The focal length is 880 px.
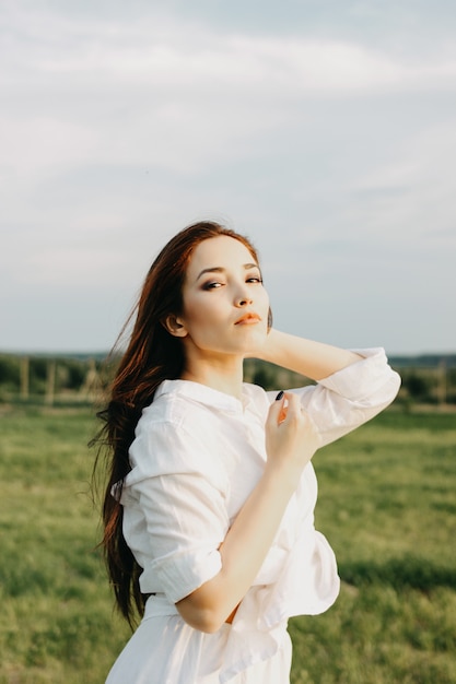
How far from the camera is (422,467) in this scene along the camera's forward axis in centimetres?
1245

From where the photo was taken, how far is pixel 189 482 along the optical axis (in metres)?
1.87

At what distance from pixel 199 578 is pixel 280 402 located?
17.9 inches

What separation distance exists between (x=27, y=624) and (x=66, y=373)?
18011 millimetres

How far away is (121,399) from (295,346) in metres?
0.53

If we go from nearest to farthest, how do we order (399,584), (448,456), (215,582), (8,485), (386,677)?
(215,582), (386,677), (399,584), (8,485), (448,456)

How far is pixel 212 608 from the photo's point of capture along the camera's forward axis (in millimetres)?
1819

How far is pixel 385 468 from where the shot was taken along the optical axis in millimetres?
12234

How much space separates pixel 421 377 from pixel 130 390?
22.1 metres

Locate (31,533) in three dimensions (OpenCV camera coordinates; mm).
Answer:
(-1726, 1683, 7742)

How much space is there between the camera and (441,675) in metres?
4.51

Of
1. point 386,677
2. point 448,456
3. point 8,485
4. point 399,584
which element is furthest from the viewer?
point 448,456

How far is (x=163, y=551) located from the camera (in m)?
1.86

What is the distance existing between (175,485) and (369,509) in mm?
7849

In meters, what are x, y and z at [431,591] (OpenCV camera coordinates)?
(1.34, 1.64, 5.80)

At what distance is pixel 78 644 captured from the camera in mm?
4961

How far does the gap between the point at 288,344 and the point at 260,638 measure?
791 millimetres

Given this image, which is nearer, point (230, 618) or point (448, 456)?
point (230, 618)

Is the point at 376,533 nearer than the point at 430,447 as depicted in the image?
Yes

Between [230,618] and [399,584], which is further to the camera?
[399,584]

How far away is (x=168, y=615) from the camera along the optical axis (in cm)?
204

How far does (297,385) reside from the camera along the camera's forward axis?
20.0 metres

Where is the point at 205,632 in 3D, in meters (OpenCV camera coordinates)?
(-0.05, 0.62, 1.88)
